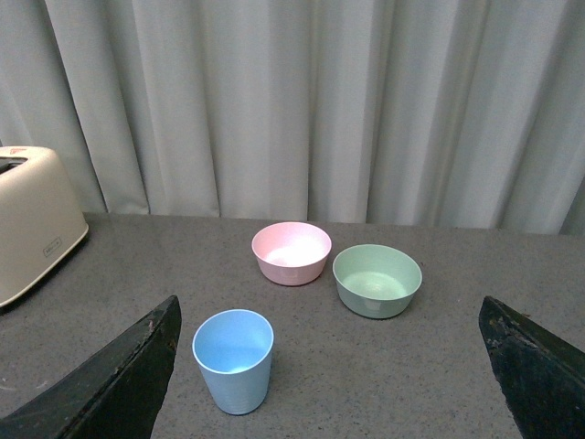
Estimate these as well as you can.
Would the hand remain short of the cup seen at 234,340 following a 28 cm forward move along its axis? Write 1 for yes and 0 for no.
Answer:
0
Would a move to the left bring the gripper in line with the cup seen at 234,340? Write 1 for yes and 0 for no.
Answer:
1
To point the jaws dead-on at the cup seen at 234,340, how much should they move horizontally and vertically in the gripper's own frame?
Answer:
left: 7.2 cm and down: 23.6 cm
